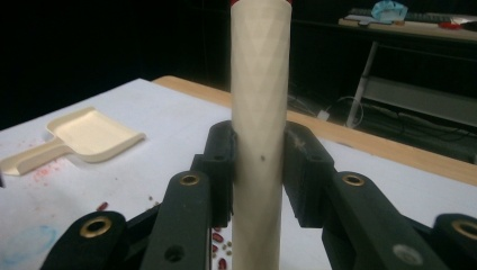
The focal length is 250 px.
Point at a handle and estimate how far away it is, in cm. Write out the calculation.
Pixel: (27, 160)
Edges: (31, 148), (39, 166)
Size in the image = sqrt((39 - 31)^2 + (166 - 148)^2) = 20 px
Real size: about 3.1 cm
Depth = focal length * real size / size in the image = 250 * 3.1 / 20 = 38.8 cm
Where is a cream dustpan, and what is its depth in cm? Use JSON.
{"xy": [90, 136], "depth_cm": 44.2}
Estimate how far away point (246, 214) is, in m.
0.097
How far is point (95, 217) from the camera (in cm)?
6.2
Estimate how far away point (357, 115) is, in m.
1.658
